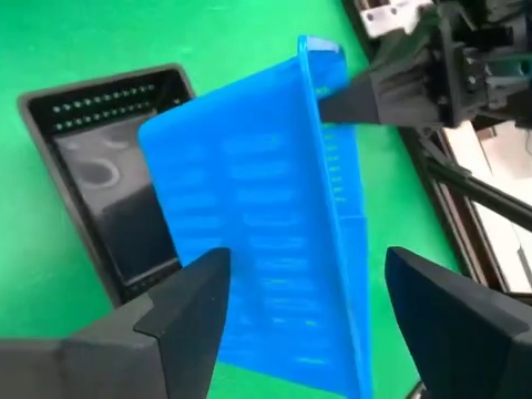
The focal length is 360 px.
Where's the black basket near column 106, row 178 relative to the claw, left or right?
Options: left | right
left
How far must you still advance to be level with the black basket near column 106, row 178?
Options: 182 millimeters | 353 millimeters
182 millimeters
